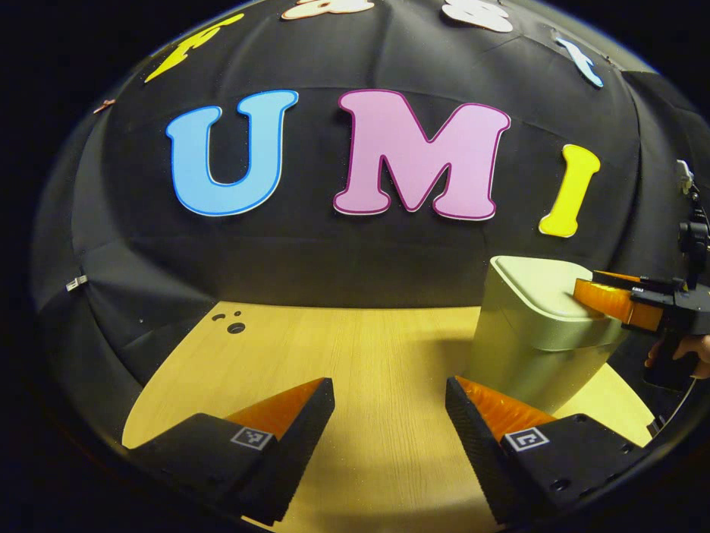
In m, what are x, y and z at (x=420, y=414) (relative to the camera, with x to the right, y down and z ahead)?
(0.105, 0.291, 0.337)

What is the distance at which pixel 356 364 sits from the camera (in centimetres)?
47.6

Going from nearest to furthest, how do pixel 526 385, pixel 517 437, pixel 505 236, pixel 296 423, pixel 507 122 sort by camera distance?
pixel 517 437 → pixel 296 423 → pixel 526 385 → pixel 507 122 → pixel 505 236

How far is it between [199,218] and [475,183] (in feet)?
2.039

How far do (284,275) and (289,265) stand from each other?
41 millimetres

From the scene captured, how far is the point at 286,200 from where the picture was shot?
1.562 ft

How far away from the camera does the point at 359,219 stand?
50.1 cm

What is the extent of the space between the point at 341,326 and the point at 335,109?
1.848 feet

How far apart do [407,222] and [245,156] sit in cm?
38.1

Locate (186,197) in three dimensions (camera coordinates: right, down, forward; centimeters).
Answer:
(-39.4, -18.1, 44.1)

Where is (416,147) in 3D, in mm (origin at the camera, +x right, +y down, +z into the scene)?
(110, -263, 408)

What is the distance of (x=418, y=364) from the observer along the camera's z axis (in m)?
0.465

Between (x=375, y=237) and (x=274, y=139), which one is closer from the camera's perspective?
(x=274, y=139)

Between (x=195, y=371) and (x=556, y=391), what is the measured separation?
27.15 inches

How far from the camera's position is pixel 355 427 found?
320mm

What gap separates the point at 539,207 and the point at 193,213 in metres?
0.822

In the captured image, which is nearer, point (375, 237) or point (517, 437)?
point (517, 437)

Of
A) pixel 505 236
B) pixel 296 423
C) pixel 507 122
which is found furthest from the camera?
pixel 505 236

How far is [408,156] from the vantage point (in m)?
0.419

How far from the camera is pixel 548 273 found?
0.863 ft

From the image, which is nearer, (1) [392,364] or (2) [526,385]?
(2) [526,385]

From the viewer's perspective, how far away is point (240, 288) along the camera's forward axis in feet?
2.045

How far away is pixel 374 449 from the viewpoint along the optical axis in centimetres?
27.3
